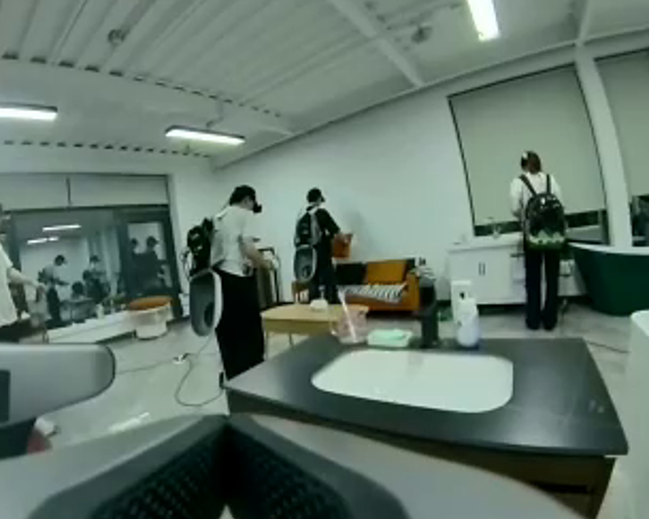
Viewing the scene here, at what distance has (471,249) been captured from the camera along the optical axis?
11.673 ft

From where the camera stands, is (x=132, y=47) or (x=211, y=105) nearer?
(x=132, y=47)

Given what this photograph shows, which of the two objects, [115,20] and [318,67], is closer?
[115,20]

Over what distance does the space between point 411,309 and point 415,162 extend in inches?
74.70

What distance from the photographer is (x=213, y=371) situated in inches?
112.14

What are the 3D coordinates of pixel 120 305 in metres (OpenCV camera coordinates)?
(-3.138, 0.746, 4.285)

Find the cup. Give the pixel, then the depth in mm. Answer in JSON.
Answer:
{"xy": [347, 320], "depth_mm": 1030}

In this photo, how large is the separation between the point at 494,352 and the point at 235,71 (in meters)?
3.321

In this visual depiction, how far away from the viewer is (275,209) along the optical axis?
17.664ft

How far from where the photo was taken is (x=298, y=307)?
10.480ft

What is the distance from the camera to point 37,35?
1.440 metres

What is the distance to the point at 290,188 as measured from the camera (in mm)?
5218

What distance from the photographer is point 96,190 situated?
3991 mm

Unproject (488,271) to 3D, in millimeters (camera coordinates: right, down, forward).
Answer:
(1763, 122, 3493)

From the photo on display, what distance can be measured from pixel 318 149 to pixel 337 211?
3.291 ft

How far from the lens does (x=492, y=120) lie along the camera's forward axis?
12.541 ft

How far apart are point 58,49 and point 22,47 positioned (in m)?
0.298

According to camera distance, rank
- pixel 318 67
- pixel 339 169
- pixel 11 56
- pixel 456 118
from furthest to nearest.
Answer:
pixel 339 169 → pixel 456 118 → pixel 318 67 → pixel 11 56
